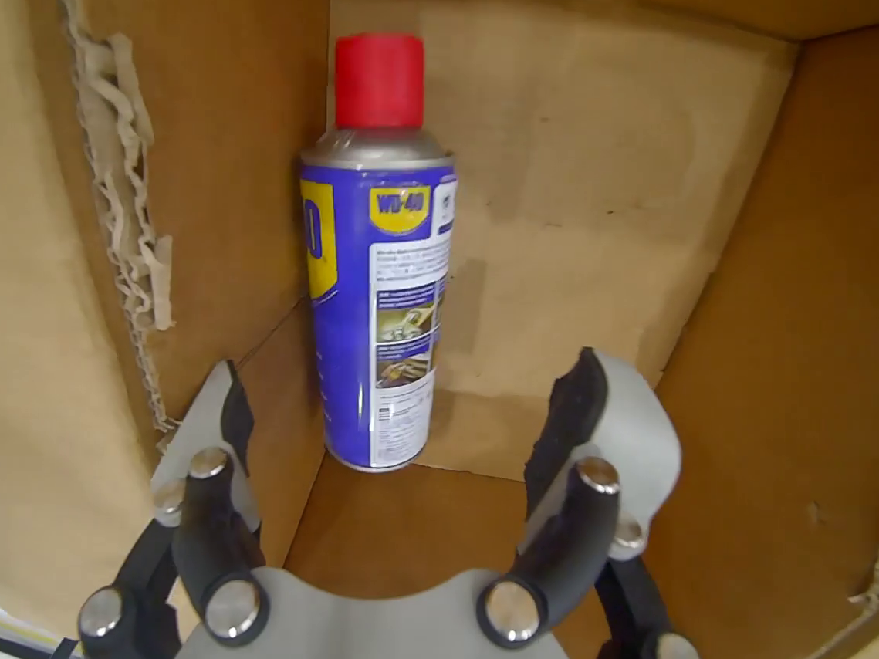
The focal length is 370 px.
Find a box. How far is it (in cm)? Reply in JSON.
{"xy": [674, 141], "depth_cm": 16.3}
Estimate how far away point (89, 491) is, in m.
0.10
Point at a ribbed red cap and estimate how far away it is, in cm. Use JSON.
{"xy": [376, 68], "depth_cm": 13.2}
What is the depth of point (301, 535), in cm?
22.6
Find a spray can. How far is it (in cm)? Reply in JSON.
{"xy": [380, 187], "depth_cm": 13.5}
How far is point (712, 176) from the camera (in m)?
0.17
